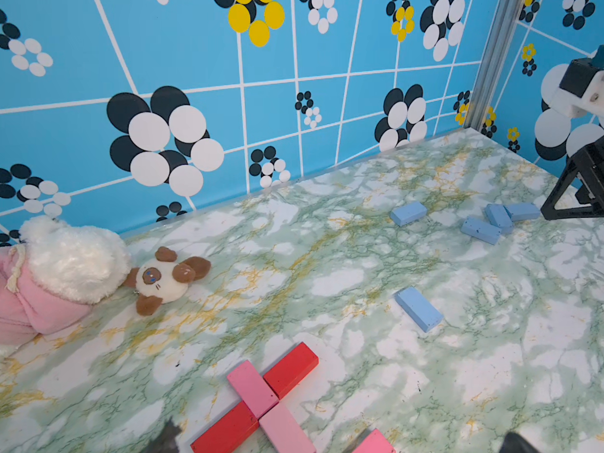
Along the direction of approach, how far does the pink foot block seen at (247, 382) lie ahead of the tips? I need it in cm.

Approximately 21.1 cm.

Distance, please: fingertips to the red block seen at (299, 361). I need it in cm.

Approximately 30.1 cm.

